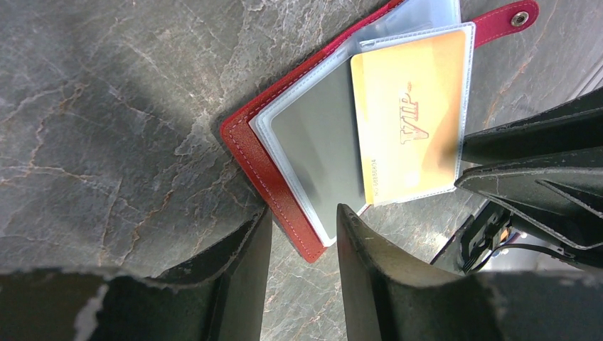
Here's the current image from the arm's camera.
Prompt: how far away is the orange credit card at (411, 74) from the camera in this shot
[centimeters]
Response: 14.2 cm.

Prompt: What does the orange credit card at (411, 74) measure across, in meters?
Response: About 0.057 m, judging by the image.

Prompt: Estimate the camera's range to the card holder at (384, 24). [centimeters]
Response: Depth: 14.9 cm.

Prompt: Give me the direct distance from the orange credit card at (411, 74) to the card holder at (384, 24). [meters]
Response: ~0.030 m

